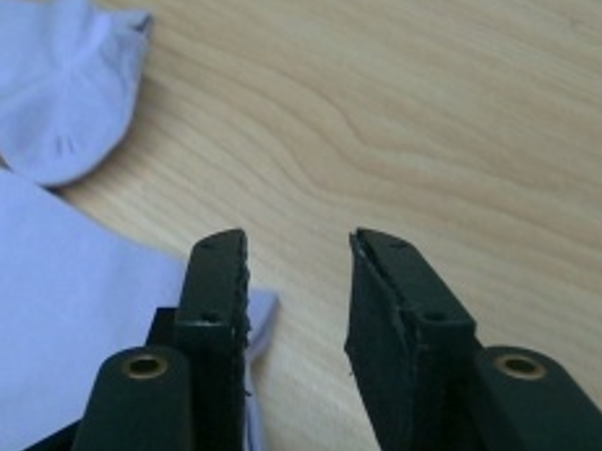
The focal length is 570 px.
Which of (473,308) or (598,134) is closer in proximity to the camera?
(473,308)

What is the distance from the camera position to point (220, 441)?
2.94 inches

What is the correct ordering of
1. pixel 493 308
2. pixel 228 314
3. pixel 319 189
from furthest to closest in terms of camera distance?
pixel 319 189 > pixel 493 308 > pixel 228 314

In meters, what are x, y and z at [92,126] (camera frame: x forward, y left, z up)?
(0.208, 0.079, 0.037)

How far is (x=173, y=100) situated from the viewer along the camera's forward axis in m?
0.223

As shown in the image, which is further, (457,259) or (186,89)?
(186,89)

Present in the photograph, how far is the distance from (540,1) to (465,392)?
21.6 cm

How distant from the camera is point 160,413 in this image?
0.060 m

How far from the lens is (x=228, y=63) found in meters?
0.233

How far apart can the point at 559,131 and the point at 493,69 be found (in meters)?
0.036

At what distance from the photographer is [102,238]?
7.40 inches

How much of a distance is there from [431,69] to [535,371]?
0.572 ft

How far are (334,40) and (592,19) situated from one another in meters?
0.101

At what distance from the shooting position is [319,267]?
0.182 meters

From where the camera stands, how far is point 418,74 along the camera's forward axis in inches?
8.82

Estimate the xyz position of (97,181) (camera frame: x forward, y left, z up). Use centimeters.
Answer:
(20.4, 7.5, 1.6)

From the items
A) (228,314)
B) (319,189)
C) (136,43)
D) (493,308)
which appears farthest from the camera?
(136,43)

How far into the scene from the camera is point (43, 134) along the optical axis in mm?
208

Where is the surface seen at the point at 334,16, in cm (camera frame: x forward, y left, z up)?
(24.4, -1.4, 8.8)

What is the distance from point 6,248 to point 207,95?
95mm

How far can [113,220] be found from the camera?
0.195 metres

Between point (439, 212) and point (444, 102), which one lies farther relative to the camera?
point (444, 102)

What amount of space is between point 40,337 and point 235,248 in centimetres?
11.0
